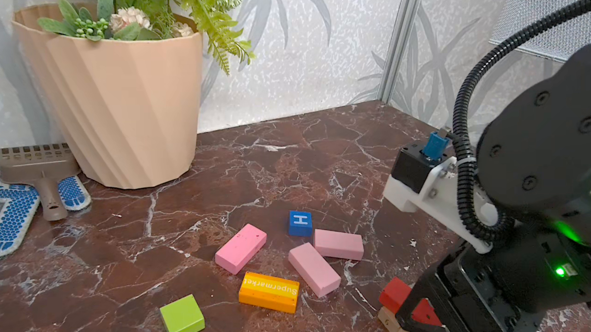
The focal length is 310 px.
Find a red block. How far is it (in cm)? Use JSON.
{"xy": [393, 292], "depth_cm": 31.6}
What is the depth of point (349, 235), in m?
0.395
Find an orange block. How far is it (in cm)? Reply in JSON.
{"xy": [273, 292], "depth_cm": 31.2}
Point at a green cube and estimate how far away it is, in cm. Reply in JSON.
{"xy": [183, 317], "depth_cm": 28.0}
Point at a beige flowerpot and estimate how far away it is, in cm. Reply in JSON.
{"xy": [121, 90], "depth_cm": 33.7}
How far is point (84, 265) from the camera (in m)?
0.326
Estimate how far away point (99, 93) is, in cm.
33.2
